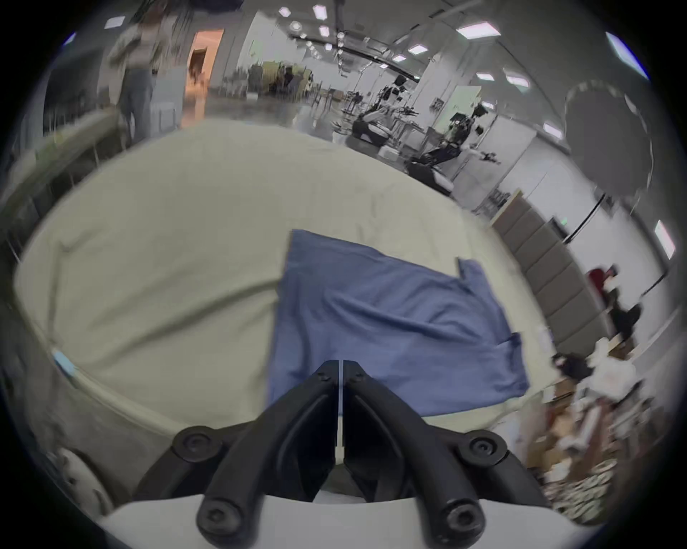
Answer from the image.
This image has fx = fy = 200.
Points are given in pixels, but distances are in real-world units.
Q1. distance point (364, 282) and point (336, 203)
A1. 25 centimeters

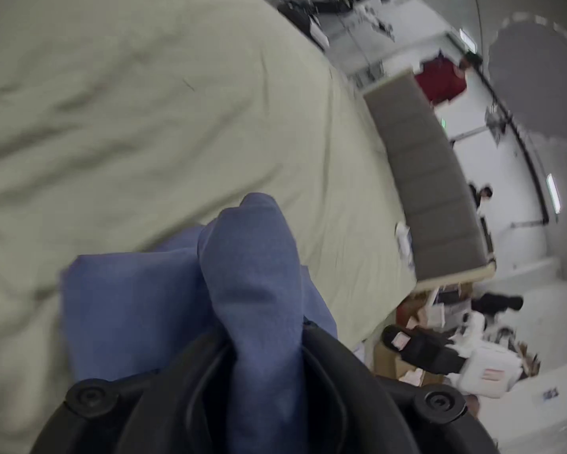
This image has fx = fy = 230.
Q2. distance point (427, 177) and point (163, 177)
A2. 110 centimeters

